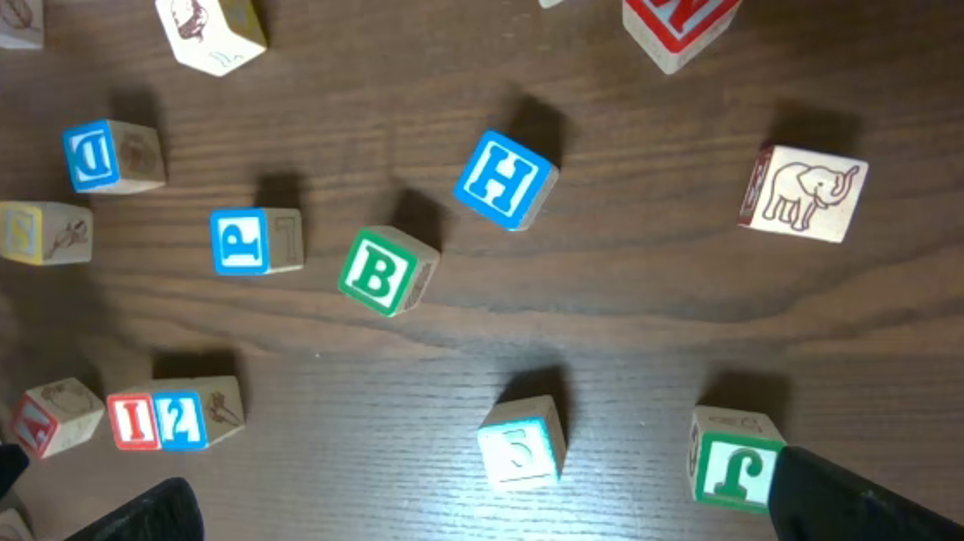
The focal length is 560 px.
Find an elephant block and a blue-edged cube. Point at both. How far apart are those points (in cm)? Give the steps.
Elephant block: at (806, 181), depth ≈ 19.1 cm
Blue-edged cube: at (112, 147), depth ≈ 26.7 cm
Difference across the image ≈ 29.0 cm
Depth difference = 26.7 − 19.1 = 7.6 cm
Straight-line distance = √(difference across the image² + depth difference²) = √(29.0² + 7.6²) = 30.0 cm
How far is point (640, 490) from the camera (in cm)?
25.4
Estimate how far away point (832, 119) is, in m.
0.213
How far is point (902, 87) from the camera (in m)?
0.205
